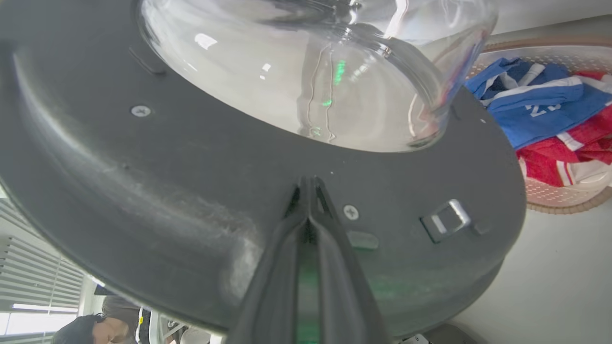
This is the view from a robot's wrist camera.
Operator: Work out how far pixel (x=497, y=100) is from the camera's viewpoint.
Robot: 369mm
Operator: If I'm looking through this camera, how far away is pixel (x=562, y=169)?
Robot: 344mm
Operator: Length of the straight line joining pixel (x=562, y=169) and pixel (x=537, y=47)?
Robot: 191mm
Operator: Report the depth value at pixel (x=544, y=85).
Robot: 331mm
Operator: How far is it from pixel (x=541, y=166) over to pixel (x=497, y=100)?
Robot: 131mm
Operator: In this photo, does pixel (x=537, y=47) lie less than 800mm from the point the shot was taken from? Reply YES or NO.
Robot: YES
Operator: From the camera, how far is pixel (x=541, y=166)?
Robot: 368mm
